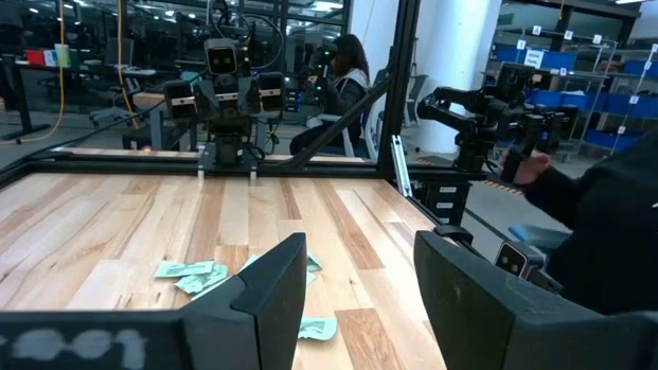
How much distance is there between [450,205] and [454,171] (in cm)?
9.2

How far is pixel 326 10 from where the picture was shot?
4094 mm

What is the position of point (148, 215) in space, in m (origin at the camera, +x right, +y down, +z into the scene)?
(-0.285, 0.049, 0.542)

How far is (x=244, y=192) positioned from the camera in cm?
67.6

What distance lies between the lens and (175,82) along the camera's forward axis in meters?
0.54

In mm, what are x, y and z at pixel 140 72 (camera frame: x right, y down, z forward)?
(-2023, -1205, 3686)

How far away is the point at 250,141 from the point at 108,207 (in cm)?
30.1

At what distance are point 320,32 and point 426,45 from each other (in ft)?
4.14

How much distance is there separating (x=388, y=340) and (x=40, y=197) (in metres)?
0.60

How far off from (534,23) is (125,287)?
17.228 ft

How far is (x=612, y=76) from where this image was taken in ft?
14.24

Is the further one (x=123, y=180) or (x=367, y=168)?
(x=367, y=168)

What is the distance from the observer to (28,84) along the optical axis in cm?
381.7

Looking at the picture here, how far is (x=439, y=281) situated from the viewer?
0.284ft

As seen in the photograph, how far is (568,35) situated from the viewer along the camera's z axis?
13.856 ft

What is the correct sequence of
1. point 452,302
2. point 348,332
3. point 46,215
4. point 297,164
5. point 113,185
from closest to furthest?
point 452,302
point 348,332
point 46,215
point 113,185
point 297,164

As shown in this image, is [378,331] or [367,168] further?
[367,168]

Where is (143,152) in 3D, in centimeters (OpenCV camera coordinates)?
(-44.4, -7.8, 82.3)

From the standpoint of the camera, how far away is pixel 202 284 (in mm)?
381

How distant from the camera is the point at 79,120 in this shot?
153.33 inches

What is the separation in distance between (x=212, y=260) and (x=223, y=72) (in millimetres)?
309

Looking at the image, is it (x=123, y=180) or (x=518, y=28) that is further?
(x=518, y=28)

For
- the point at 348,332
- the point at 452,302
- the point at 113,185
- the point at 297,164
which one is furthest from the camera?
the point at 297,164
